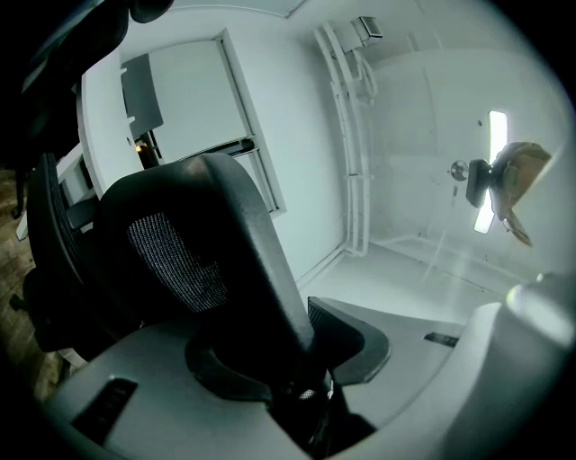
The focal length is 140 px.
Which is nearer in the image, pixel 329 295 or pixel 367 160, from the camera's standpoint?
pixel 367 160

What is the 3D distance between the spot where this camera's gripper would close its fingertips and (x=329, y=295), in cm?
206.6

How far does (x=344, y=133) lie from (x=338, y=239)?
1593 millimetres

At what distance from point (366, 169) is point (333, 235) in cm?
109.3

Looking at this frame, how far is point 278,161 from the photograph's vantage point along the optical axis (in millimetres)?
1236

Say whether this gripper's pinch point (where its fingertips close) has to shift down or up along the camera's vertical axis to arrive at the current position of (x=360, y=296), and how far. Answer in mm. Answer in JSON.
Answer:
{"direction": "down", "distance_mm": 873}

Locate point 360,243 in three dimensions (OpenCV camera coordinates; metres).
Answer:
(1.205, 0.179, 2.112)

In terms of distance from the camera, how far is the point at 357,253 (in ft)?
6.90

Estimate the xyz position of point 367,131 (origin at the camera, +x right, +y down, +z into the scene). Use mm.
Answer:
(1115, -1415, 1496)

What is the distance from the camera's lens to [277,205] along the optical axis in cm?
152.8

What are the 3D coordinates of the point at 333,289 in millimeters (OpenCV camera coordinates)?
(693, 878, 1936)

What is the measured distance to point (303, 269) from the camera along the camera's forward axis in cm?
190.6

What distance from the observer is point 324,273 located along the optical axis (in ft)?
7.08

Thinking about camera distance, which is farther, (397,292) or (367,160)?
(397,292)

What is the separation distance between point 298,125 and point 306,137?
0.16 m

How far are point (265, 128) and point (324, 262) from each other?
1951mm

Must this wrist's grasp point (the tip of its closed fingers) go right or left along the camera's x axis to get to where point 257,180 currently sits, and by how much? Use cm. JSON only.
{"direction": "left", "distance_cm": 32.0}

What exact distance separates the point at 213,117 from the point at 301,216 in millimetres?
1352

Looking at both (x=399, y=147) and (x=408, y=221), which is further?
(x=408, y=221)

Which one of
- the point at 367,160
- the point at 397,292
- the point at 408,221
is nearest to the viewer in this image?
the point at 367,160

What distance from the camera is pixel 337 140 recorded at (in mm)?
1624

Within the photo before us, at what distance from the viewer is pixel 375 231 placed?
7.579 ft

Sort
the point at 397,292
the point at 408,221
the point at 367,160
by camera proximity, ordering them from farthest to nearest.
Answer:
the point at 408,221 → the point at 397,292 → the point at 367,160

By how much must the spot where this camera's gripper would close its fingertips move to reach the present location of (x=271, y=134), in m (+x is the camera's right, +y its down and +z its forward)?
(-0.162, -0.972, 1.001)

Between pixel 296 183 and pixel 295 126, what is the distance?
0.62 metres

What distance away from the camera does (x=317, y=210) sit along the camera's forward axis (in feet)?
5.70

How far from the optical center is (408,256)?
1.98 metres
